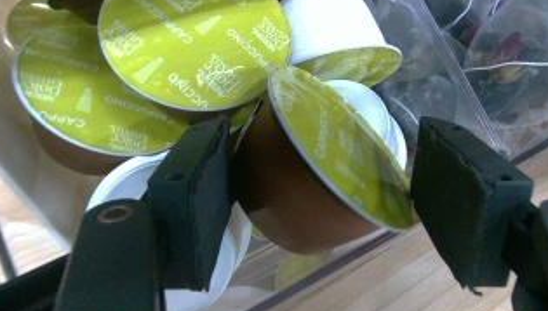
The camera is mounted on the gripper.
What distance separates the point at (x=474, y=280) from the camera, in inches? 3 in
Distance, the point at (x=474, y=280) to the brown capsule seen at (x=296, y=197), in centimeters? 4 cm
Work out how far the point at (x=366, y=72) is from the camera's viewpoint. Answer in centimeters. 13 cm
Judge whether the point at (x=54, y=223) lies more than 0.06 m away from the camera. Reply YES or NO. YES
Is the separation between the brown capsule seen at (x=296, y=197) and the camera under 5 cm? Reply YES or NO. NO
